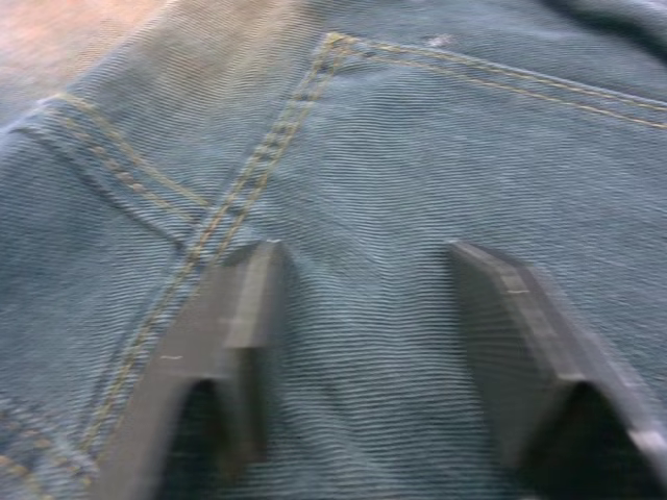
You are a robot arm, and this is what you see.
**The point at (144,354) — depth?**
85 millimetres

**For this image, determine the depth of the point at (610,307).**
91 millimetres

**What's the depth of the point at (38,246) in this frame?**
93 millimetres

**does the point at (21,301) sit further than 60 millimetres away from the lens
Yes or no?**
yes

